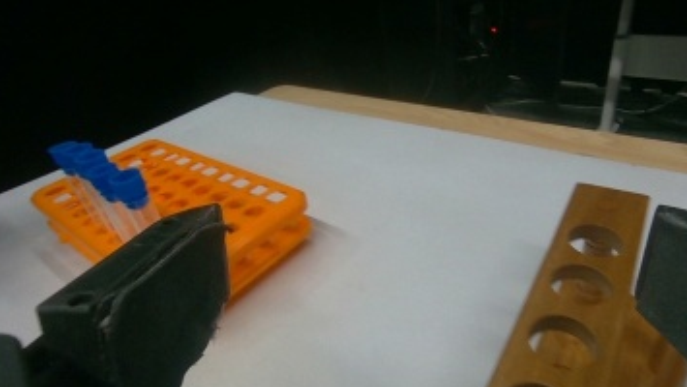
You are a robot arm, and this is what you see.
If the orange rack at 190,180 were knocked straight sideways toward the farther of the photo's left and right edges, which edge would it head for, right or left?
1) right
2) left
1
Would panning the wrist camera slightly right bring the blue cap at 128,182 nearer the image centre?
1) no
2) yes
1
Which way should the camera pan to push the orange rack at 190,180 out of the frame as quickly as possible: left or right?
1) right
2) left
1
